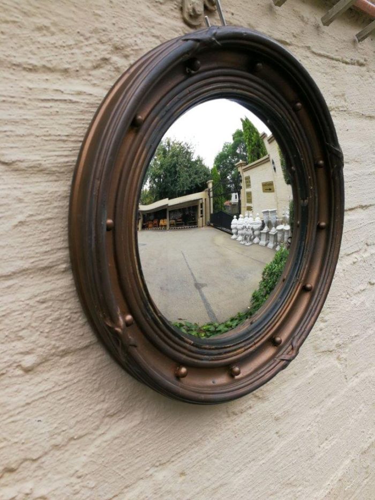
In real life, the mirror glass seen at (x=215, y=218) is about 27.5 centimeters long.
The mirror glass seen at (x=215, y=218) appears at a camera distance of 46.2 centimeters.
